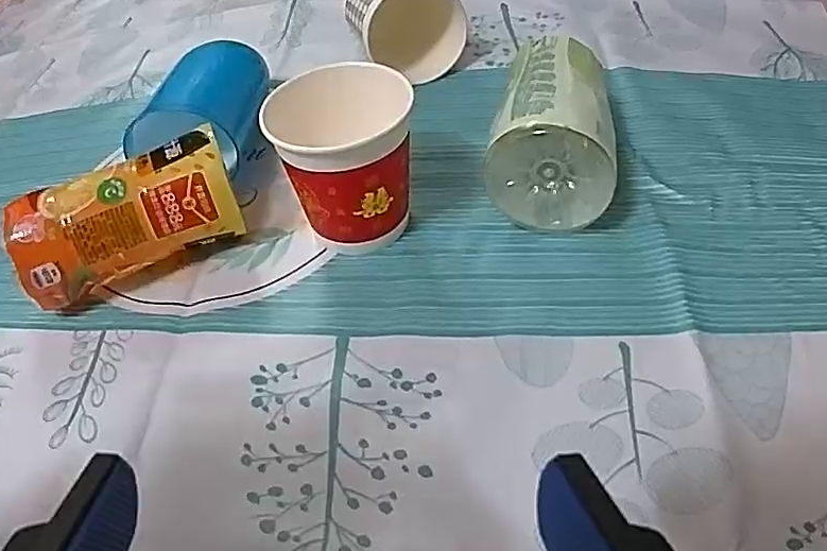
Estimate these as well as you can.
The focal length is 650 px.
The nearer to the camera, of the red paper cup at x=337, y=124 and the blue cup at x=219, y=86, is the red paper cup.
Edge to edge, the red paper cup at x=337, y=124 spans 5.8 centimeters.
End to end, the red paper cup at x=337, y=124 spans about 9.0 centimeters.
